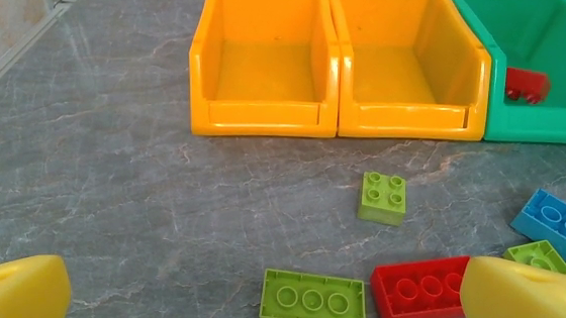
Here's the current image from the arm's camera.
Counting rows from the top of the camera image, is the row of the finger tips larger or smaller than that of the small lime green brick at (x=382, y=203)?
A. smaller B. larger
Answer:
B. larger
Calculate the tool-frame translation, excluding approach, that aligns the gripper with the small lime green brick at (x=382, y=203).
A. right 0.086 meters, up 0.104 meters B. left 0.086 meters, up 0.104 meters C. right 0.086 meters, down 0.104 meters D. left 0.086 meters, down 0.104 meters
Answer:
C. right 0.086 meters, down 0.104 meters
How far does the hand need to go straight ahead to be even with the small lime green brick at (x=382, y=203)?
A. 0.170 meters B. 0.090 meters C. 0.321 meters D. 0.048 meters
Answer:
A. 0.170 meters
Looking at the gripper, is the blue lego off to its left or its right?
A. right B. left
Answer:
A. right
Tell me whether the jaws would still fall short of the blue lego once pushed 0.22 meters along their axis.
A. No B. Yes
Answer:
A. No
